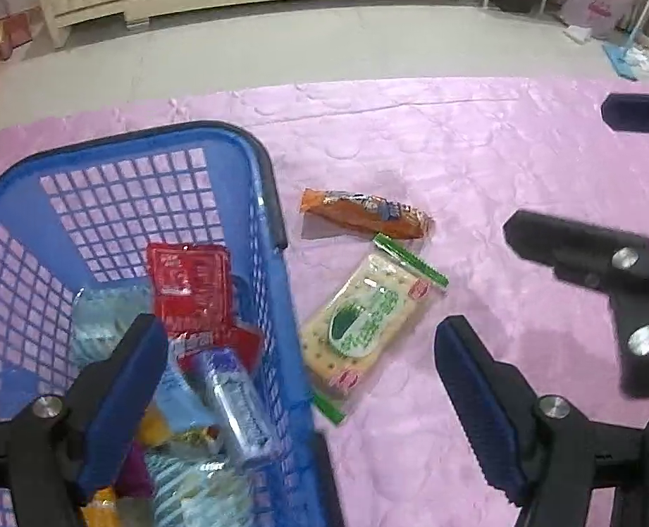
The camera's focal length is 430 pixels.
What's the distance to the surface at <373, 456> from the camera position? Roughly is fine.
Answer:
about 0.25m
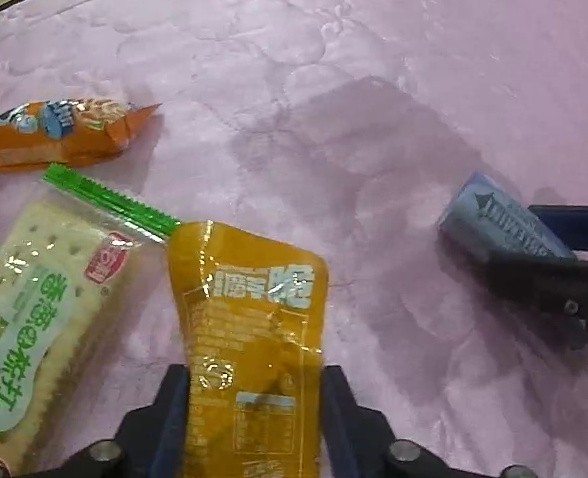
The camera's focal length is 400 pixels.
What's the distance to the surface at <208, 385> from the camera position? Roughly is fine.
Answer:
about 0.11m
